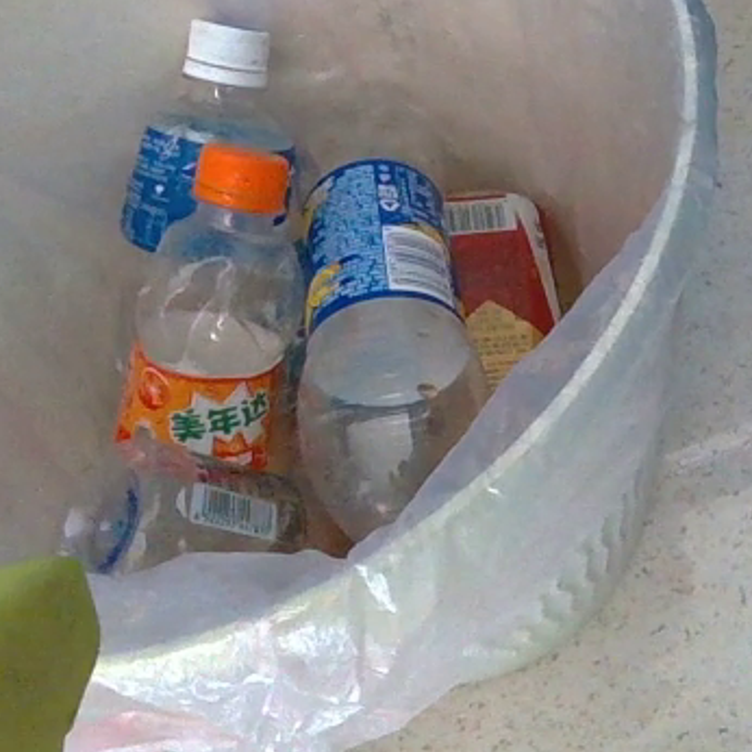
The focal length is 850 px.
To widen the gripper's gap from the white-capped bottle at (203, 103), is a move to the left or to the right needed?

right

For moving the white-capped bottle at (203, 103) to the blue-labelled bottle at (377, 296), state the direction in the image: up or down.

down

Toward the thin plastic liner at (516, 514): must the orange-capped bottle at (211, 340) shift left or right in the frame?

right

